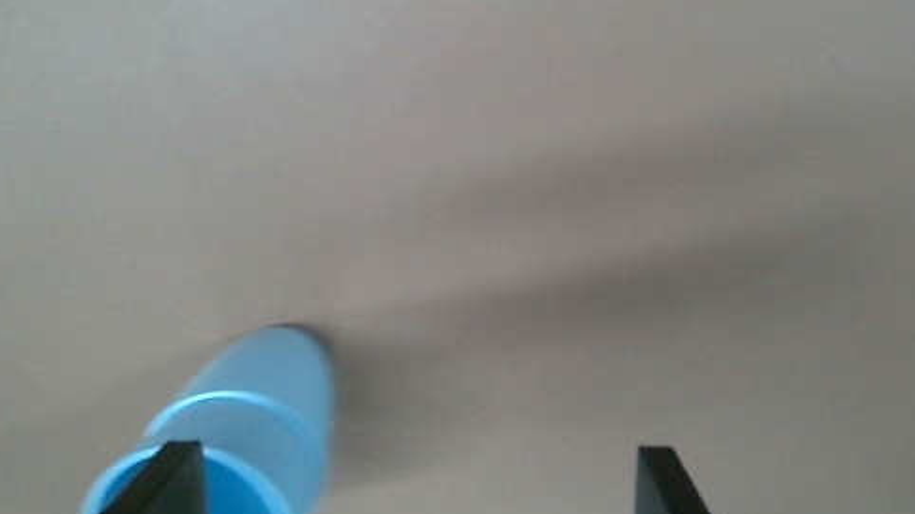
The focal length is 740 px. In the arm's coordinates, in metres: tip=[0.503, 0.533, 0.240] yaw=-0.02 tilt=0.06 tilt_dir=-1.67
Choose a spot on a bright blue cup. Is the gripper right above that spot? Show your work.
Bright blue cup: at (257, 406)
Going straight down, the gripper lands at: (453, 229)
Offset right in the picture ≈ -0.081 m
Offset up in the picture ≈ -0.053 m
Picture right, in the arm's axes = (cos(yaw), sin(yaw)) = (cos(-0.02), sin(-0.02)) = (1.000, -0.020)
Picture up, in the arm's axes = (-sin(yaw), cos(yaw)) = (0.020, 1.000)
Move = offset right × picture right + offset up × picture up = -0.081 × (1.000, -0.020) + (-0.053) × (0.020, 1.000) = (-0.082, -0.051) m
Target = tip + move = (0.503, 0.533) + (-0.082, -0.051) = (0.421, 0.482) m
Distance to move = √((-0.082)² + (-0.051)²) = 0.097 m
Lined up (within 0.02 m)? 0.097 ≥ 0.02, so no
